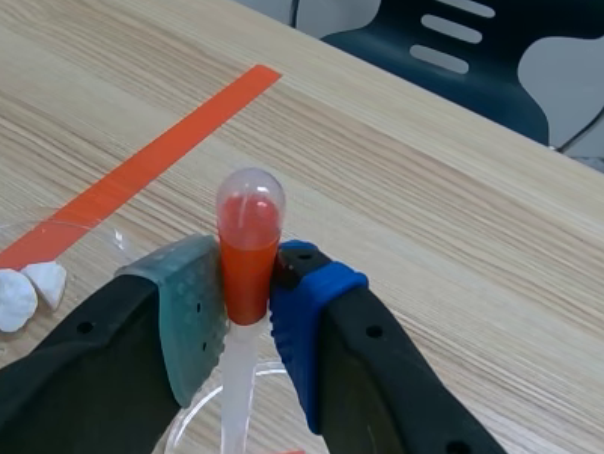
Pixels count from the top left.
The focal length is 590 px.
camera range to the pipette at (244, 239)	3.8 inches
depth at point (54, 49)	14.5 inches
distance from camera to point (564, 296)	12.4 inches
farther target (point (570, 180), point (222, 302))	point (570, 180)
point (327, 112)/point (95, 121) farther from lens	point (327, 112)
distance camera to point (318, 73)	16.2 inches
